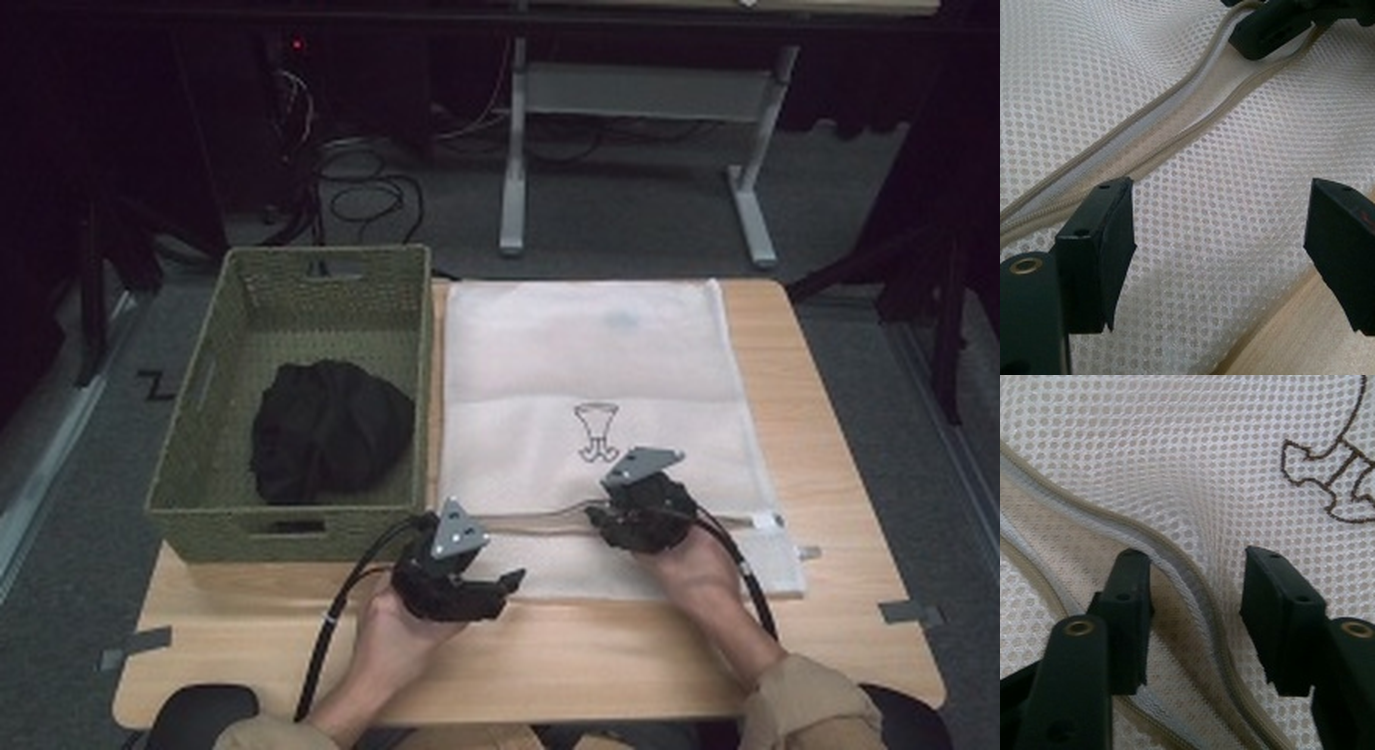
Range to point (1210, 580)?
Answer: 9.5 cm.
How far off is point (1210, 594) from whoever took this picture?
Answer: 9.4 cm.
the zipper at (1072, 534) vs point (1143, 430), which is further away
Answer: Point (1143, 430).
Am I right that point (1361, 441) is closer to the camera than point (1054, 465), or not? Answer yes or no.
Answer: No.
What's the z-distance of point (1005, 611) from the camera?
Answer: 9.0 cm.
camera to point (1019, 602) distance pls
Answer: 9.1 cm.
